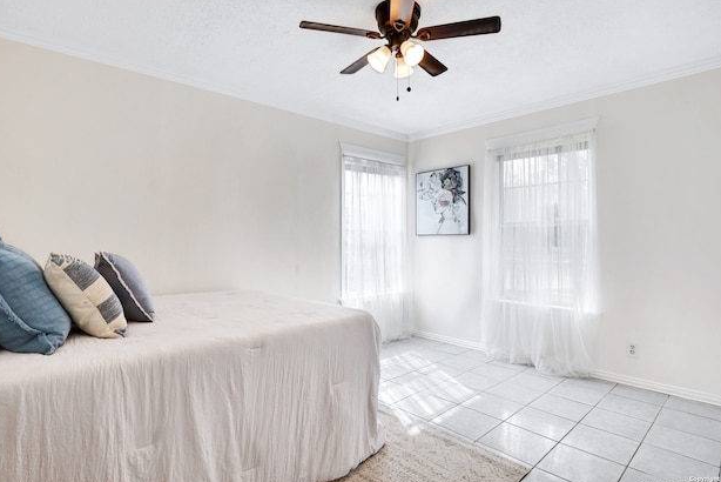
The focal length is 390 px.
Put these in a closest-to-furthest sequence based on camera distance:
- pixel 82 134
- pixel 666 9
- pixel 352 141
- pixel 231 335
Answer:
pixel 231 335
pixel 666 9
pixel 82 134
pixel 352 141

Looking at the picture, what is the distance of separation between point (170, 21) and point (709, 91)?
3.79 m

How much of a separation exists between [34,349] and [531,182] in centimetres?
385

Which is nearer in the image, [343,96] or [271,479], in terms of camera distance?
[271,479]

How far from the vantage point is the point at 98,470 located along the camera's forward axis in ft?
4.36

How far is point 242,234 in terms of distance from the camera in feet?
11.3

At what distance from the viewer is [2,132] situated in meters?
2.42

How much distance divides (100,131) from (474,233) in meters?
3.56

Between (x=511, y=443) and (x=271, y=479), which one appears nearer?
(x=271, y=479)

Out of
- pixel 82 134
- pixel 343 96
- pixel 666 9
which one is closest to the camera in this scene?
pixel 666 9

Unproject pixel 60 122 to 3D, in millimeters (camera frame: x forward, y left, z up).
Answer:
(2614, 1995, 785)

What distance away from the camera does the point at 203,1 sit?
7.10 feet

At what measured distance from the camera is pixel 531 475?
202 cm

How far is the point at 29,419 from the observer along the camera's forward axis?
121cm

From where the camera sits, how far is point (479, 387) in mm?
3250

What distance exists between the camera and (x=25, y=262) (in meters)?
1.54

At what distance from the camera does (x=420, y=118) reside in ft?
14.0

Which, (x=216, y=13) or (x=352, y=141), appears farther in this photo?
(x=352, y=141)

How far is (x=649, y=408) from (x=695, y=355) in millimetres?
589

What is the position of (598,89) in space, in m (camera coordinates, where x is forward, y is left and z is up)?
(3.39, -2.07, 1.31)

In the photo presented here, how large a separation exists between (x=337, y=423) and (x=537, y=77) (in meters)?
2.97

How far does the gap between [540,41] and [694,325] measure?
7.94ft

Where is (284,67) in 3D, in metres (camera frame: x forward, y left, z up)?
(2.99, 0.58, 1.32)
